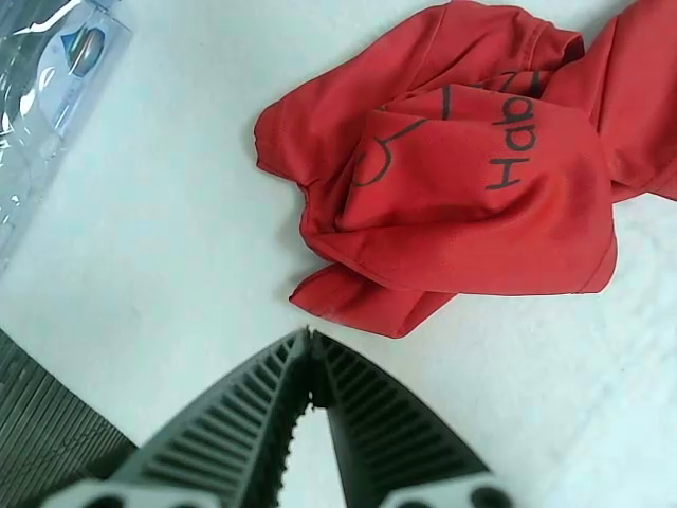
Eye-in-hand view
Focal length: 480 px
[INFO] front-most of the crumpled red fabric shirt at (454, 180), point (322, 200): crumpled red fabric shirt at (454, 180)
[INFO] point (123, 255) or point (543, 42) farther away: point (123, 255)
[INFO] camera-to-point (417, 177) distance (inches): 9.0
